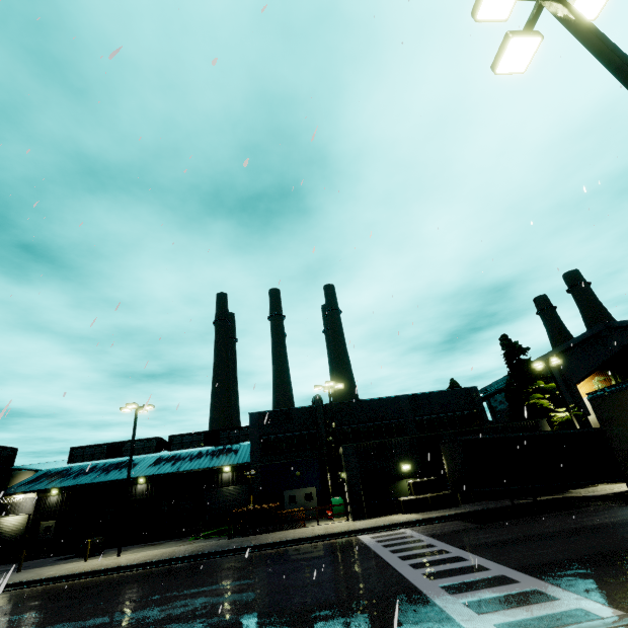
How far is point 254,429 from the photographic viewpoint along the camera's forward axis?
32.6 meters

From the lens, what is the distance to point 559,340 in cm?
5480

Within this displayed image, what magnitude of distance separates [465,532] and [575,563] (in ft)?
23.0

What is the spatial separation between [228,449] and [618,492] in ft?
113

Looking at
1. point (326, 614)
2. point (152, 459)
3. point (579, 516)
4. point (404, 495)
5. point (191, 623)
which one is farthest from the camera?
point (152, 459)

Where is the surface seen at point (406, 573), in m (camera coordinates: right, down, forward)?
(2.92, 8.25, 10.14)

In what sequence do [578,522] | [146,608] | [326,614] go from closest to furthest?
[326,614], [146,608], [578,522]

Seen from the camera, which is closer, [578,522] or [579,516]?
[578,522]

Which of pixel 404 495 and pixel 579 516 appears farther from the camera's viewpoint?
pixel 404 495

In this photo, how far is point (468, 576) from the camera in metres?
9.08

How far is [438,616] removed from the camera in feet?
22.7

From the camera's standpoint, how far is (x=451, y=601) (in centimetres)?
760

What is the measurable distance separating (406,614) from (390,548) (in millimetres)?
7628

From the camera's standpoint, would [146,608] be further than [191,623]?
Yes

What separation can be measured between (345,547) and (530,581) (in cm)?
952

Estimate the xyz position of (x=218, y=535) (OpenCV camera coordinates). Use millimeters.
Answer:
(-7877, 18235, 26365)

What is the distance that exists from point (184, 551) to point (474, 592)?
1823 centimetres

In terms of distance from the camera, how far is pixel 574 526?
13257mm

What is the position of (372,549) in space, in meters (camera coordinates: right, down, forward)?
(2.57, 10.50, 14.25)

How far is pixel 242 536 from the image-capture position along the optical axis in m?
22.4

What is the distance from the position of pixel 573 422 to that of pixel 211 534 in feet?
102

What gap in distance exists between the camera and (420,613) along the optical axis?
7.18 m

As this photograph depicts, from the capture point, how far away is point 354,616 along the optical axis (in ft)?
24.7
